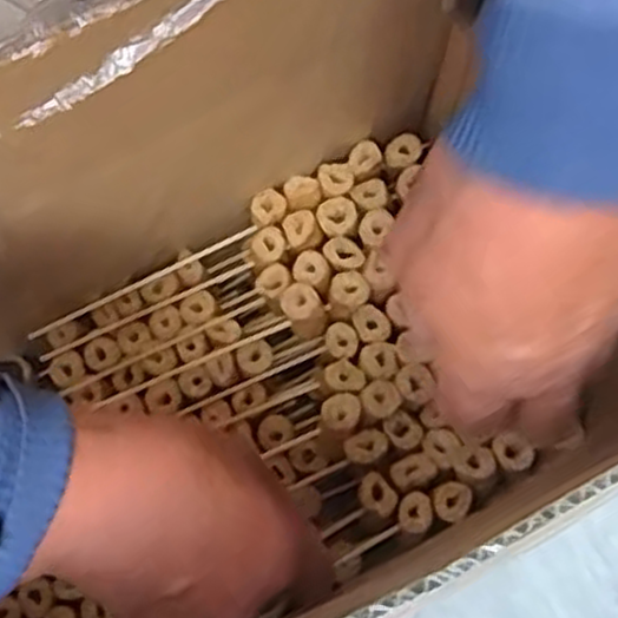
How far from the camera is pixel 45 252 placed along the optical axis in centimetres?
40.7

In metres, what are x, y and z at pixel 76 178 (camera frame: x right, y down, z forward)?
(-0.095, -0.053, 0.362)

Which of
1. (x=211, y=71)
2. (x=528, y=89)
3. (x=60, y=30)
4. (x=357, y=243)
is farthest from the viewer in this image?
(x=357, y=243)

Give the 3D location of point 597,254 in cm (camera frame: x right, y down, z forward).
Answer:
(7.6, -1.5, 24.5)

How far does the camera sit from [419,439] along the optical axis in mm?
445

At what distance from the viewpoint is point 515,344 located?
0.869 feet

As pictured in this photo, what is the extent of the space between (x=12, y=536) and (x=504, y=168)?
0.581 ft

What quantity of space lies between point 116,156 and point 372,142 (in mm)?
160

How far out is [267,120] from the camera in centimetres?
39.5

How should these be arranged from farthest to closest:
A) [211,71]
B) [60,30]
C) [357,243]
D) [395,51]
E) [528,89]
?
[357,243], [395,51], [211,71], [60,30], [528,89]

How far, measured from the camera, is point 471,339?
26.8 centimetres

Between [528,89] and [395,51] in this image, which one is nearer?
[528,89]

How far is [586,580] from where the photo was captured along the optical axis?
55.4cm

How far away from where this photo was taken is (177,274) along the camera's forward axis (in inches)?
19.07

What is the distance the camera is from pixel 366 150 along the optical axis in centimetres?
47.4

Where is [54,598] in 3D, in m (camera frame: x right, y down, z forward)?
(-0.128, 0.145, 0.458)

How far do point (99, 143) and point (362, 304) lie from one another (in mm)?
171

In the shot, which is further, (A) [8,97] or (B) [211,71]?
(B) [211,71]

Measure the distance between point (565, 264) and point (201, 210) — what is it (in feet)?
0.781

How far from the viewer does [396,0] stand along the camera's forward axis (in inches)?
14.31

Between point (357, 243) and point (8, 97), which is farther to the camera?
point (357, 243)

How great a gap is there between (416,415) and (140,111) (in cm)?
20.3

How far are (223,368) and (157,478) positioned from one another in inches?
6.74
